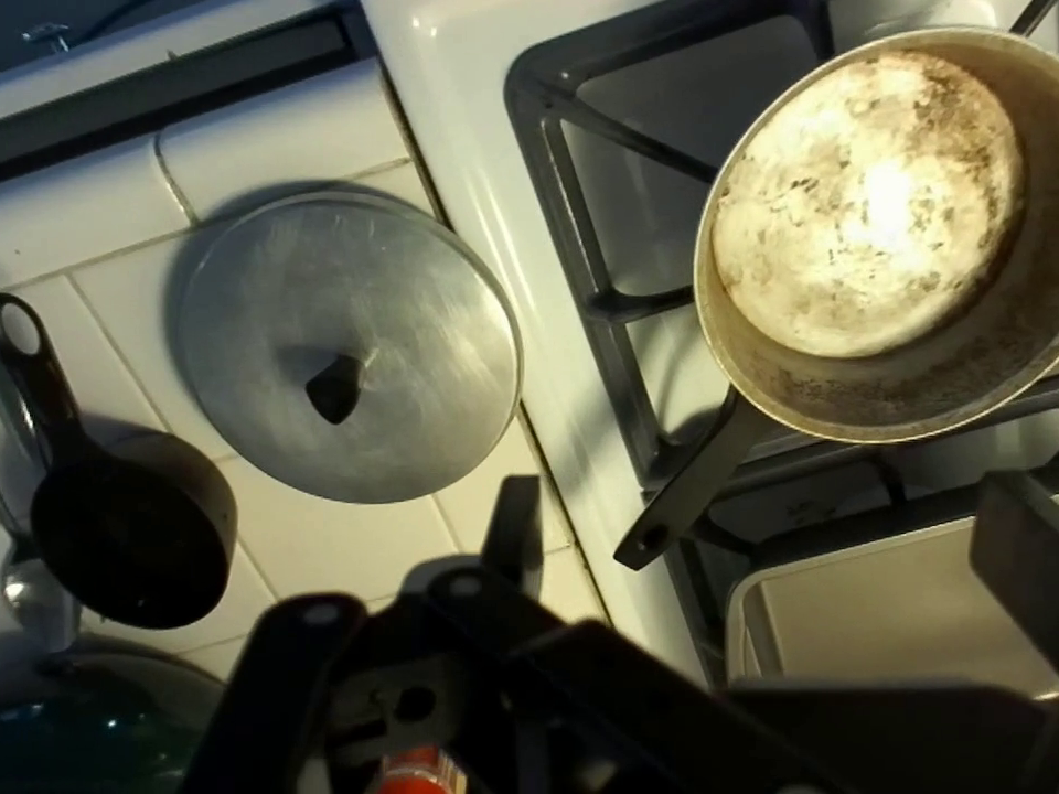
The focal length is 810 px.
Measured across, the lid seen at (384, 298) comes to 155 millimetres.
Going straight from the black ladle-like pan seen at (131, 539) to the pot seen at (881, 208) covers 392 millimetres.
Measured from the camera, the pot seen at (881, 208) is 350 millimetres away.
